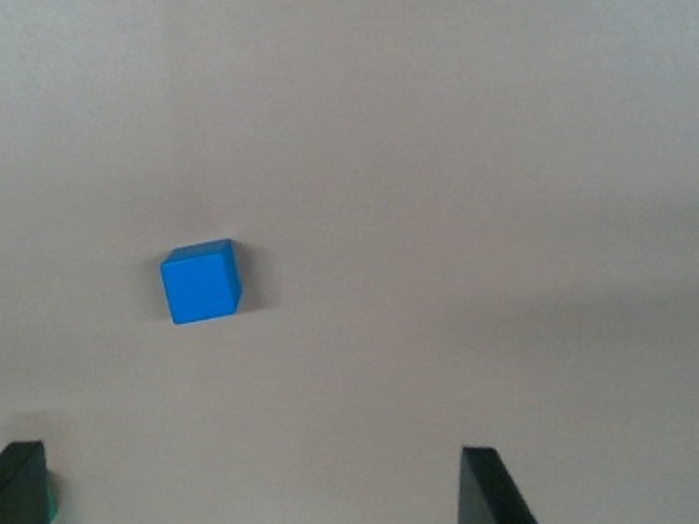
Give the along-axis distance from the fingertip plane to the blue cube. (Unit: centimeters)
36.2 cm.
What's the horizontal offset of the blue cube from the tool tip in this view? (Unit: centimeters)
Left: 6.5 cm.
